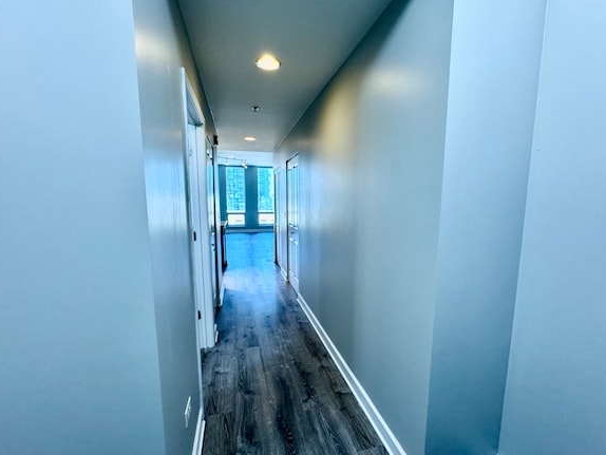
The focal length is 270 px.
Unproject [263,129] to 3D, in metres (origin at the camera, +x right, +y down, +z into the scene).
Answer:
(-0.60, -1.53, 4.27)

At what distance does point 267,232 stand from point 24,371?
10.7 metres

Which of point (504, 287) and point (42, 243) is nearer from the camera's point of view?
point (42, 243)

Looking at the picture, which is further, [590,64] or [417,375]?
[417,375]

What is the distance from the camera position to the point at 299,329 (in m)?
3.04

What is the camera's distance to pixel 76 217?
841 mm

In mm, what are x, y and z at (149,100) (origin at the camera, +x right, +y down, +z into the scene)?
(-518, -428, 947)

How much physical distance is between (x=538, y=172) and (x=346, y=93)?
1.44m

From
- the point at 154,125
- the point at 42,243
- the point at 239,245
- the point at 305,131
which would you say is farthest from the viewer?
the point at 239,245

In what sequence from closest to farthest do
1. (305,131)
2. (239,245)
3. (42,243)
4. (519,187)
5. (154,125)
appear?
(42,243), (154,125), (519,187), (305,131), (239,245)

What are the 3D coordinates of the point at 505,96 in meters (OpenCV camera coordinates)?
(0.86, -0.55, 1.11)

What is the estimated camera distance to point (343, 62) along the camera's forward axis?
2.13 m

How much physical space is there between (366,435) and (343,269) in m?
1.12

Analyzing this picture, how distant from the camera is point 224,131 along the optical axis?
445cm

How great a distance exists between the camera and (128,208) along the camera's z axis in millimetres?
859

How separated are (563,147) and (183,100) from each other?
72.7 inches

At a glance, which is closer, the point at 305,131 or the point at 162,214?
the point at 162,214

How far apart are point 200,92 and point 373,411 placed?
283 centimetres

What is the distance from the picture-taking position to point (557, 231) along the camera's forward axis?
3.51 ft

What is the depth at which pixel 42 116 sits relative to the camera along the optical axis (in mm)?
809

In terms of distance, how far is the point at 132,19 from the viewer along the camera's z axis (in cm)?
82

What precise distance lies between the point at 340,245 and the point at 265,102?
1.88 meters

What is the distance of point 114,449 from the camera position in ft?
3.06
